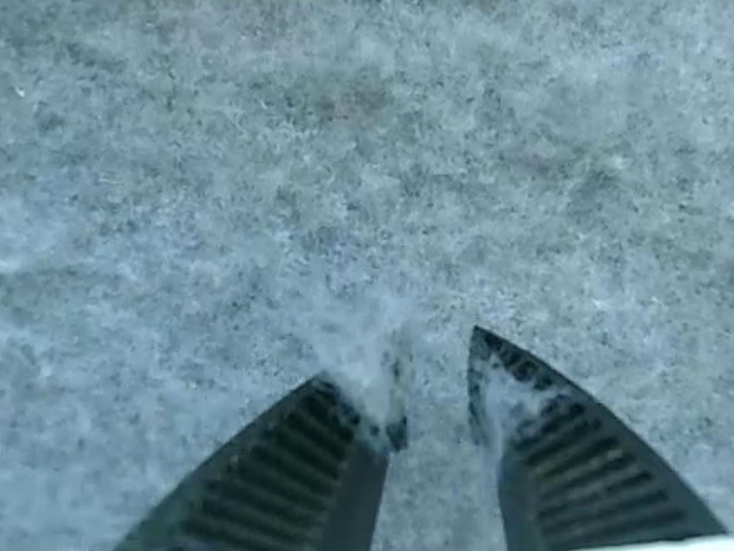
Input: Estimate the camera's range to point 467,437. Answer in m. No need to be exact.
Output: It's about 0.13 m away.
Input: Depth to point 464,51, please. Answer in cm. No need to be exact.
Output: Approximately 14 cm.
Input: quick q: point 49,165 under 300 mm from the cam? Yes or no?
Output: Yes
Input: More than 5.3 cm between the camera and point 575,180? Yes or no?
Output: Yes
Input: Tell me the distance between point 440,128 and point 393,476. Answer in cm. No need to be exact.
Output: 6 cm
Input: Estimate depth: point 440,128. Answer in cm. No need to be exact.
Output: The camera is 14 cm from point 440,128.
